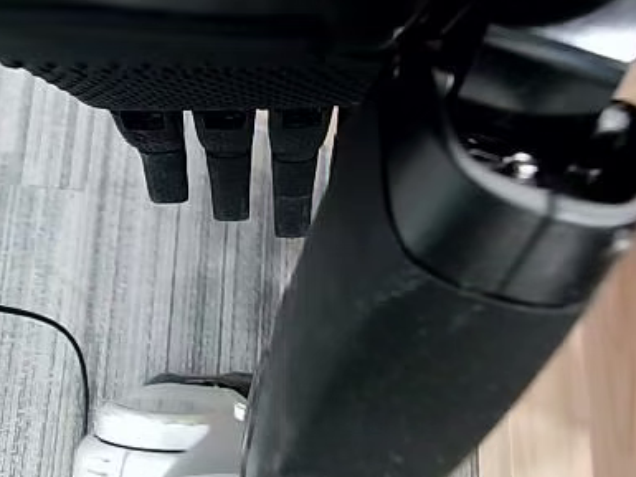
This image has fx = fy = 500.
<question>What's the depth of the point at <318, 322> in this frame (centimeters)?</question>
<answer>Approximately 7 centimeters.</answer>
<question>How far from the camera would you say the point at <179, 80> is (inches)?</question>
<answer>Approximately 3 inches.</answer>
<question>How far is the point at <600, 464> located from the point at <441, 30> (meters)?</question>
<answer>Approximately 0.75 meters.</answer>
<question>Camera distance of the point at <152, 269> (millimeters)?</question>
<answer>Approximately 610 millimeters.</answer>
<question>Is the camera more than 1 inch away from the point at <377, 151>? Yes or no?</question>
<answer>Yes.</answer>
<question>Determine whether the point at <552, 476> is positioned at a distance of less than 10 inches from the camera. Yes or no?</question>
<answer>No.</answer>
